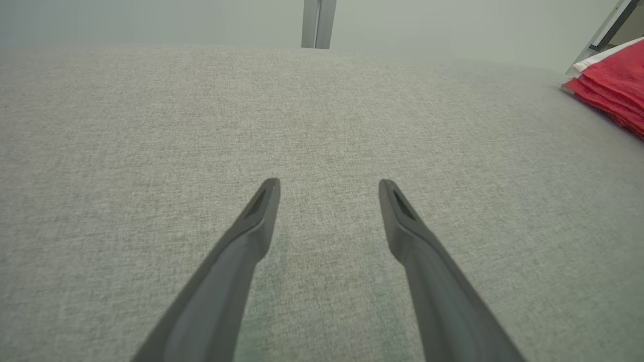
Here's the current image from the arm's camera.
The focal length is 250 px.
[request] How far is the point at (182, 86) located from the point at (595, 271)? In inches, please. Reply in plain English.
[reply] About 13.1 inches.
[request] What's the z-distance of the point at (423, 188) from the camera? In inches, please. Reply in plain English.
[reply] 6.5 inches, roughly.
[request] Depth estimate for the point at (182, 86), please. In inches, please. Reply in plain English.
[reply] I'd estimate 8.4 inches.
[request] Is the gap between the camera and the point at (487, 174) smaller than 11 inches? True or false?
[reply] True
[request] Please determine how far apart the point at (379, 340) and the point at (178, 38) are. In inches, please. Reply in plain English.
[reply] 27.1 inches
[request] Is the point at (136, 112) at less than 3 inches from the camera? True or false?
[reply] False
